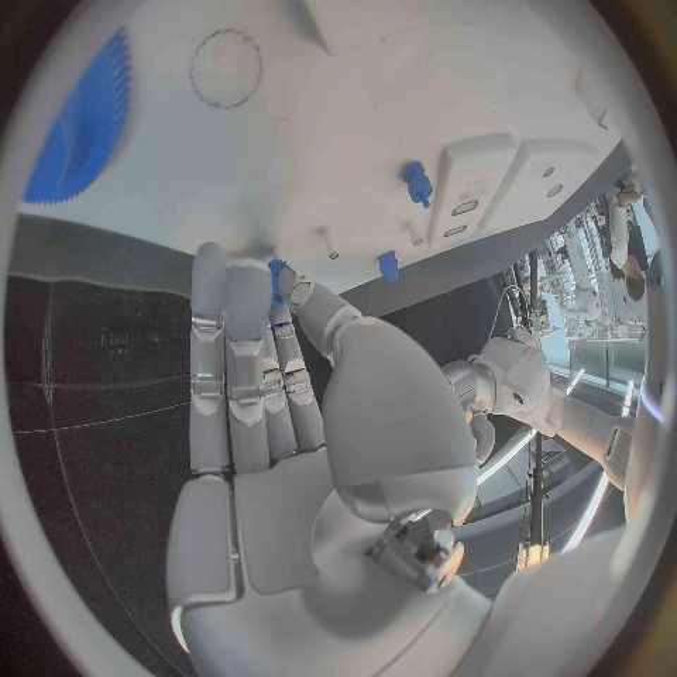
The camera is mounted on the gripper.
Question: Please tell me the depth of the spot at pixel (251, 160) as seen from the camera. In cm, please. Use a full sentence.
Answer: The spot at pixel (251, 160) is at a depth of 6.4cm.

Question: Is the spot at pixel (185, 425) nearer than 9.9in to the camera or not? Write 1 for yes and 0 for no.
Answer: 0

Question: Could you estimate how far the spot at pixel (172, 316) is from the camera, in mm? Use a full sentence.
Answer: Along the camera's viewing axis, the spot at pixel (172, 316) is 493mm out.

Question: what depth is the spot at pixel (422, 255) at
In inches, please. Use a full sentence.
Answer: The distance between the lens and the spot at pixel (422, 255) is 8.7in.

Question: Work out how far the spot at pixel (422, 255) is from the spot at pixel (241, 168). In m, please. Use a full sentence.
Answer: distance from the spot at pixel (422, 255) to the spot at pixel (241, 168) is roughly 0.221m

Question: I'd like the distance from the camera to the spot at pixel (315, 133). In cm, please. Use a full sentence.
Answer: The spot at pixel (315, 133) lies at roughly 6.2cm from the camera.

